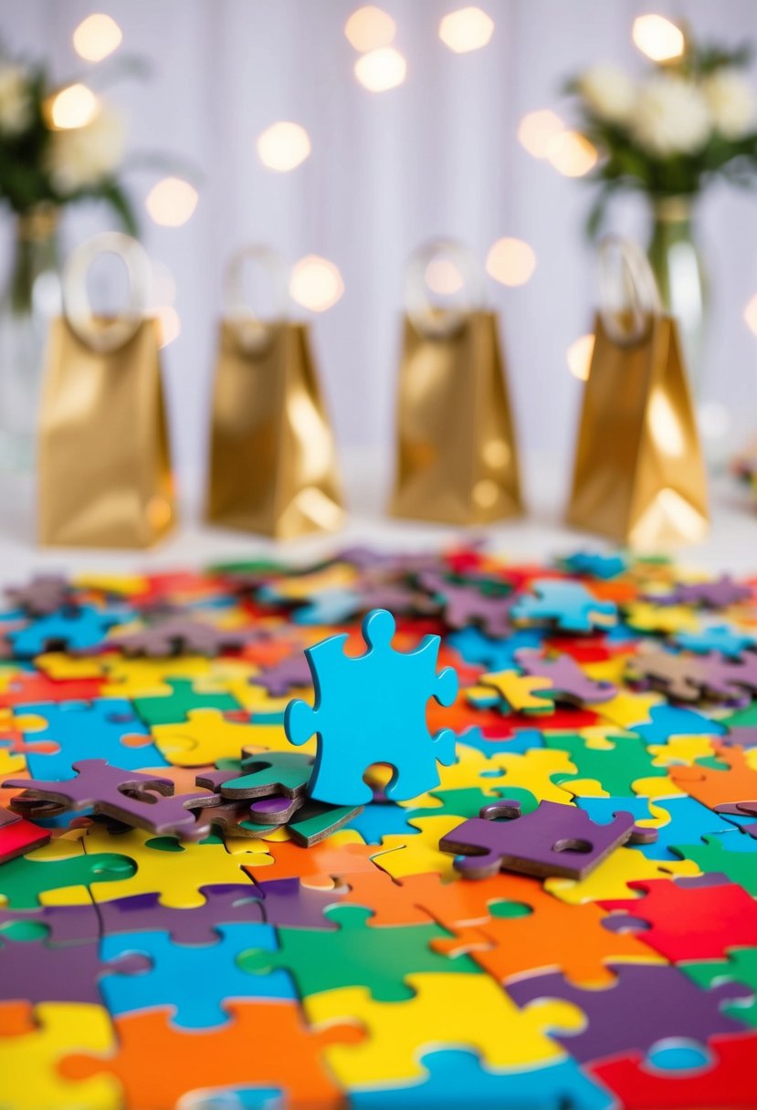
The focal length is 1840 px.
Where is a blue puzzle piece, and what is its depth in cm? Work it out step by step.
Location: (373, 716)
Edge pixels: (355, 805), (391, 614)
Apparent span = √((391 - 355)² + (805 - 614)²) = 194 px
Physical span ≈ 3.7 cm
Depth = focal length × physical span / apparent span = 1840 × 3.7 / 194 = 35.1 cm
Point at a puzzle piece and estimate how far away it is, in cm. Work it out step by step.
Location: (436, 1026)
Edge pixels: (317, 1028), (581, 1021)
Apparent span = √((581 - 317)² + (1028 - 1021)²) = 264 px
Physical span ≈ 4.1 cm
Depth = focal length × physical span / apparent span = 1840 × 4.1 / 264 = 28.6 cm
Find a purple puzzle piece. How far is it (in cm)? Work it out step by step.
Location: (635, 1008)
Edge pixels: (515, 1001), (751, 997)
Apparent span = √((751 - 515)² + (1001 - 997)²) = 236 px
Physical span ≈ 3.7 cm
Depth = focal length × physical span / apparent span = 1840 × 3.7 / 236 = 28.8 cm
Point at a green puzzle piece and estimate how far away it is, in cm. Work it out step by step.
Location: (356, 955)
Edge pixels: (238, 957), (480, 968)
Apparent span = √((480 - 238)² + (968 - 957)²) = 242 px
Physical span ≈ 4.0 cm
Depth = focal length × physical span / apparent span = 1840 × 4.0 / 242 = 30.4 cm
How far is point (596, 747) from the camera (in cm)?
38.8
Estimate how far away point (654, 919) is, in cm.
31.6
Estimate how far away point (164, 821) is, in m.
0.336
